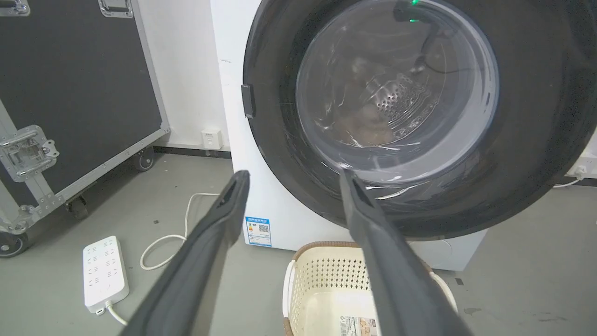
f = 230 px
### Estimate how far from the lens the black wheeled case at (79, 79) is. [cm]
approx. 72.3cm

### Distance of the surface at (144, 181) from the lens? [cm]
approx. 106.4cm

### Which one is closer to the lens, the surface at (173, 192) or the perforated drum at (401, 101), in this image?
the perforated drum at (401, 101)

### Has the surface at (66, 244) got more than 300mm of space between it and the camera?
yes

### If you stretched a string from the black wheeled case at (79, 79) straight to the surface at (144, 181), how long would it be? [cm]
approx. 50.1cm

